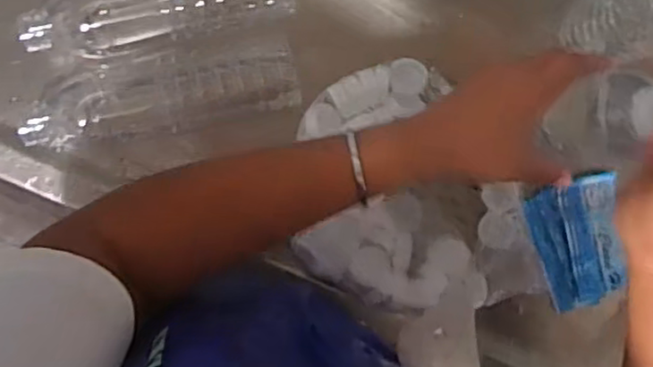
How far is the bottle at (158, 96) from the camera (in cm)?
51.0
